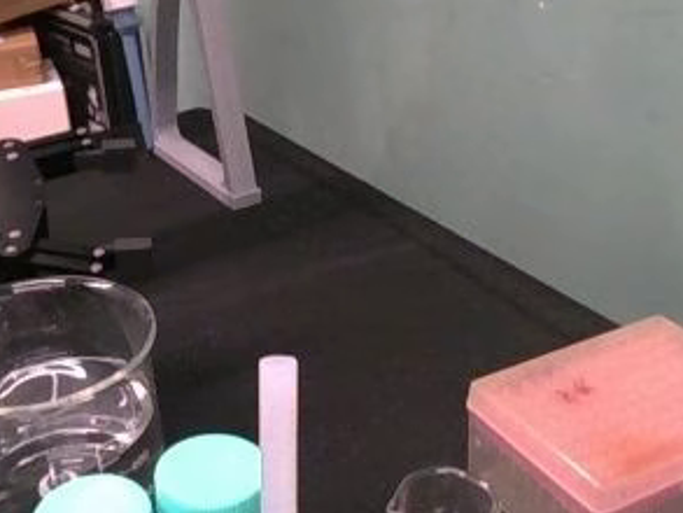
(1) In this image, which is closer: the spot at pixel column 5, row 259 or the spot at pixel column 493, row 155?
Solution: the spot at pixel column 5, row 259
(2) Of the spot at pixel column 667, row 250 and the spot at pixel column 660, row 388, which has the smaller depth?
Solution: the spot at pixel column 660, row 388
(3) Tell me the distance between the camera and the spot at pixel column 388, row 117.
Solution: 47.7 inches
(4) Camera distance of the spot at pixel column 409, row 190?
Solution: 48.0 inches
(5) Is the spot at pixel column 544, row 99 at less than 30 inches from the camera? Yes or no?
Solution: no
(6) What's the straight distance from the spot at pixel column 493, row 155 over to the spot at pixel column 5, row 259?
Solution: 28.3 inches
